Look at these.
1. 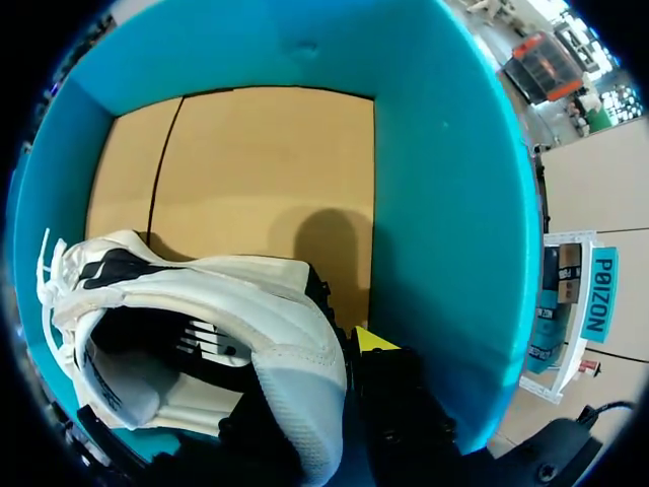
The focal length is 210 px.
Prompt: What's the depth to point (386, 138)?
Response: ~5.9 inches

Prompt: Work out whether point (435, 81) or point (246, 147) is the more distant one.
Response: point (246, 147)

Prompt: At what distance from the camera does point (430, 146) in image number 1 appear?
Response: ~3.6 inches

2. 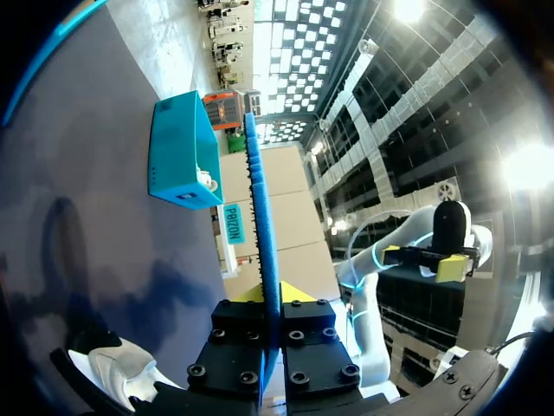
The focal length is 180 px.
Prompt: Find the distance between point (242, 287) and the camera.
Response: ~81.1 inches

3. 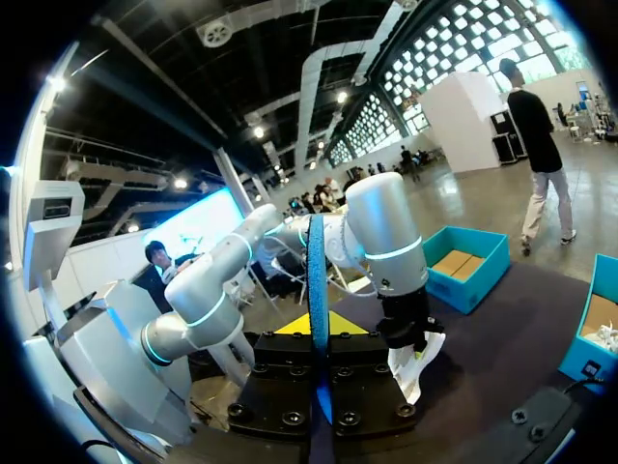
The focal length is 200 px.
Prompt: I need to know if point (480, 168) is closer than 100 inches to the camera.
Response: no

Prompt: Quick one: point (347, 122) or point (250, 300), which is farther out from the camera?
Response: point (347, 122)

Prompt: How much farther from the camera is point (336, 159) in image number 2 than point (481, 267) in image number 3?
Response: 262.9 inches

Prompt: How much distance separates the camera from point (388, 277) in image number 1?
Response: ~5.7 inches

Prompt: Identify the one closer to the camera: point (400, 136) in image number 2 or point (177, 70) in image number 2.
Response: point (177, 70) in image number 2

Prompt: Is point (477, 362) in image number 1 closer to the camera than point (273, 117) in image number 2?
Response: yes

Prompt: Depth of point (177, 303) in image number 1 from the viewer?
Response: ~2.9 inches

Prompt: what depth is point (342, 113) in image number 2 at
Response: ~240.6 inches

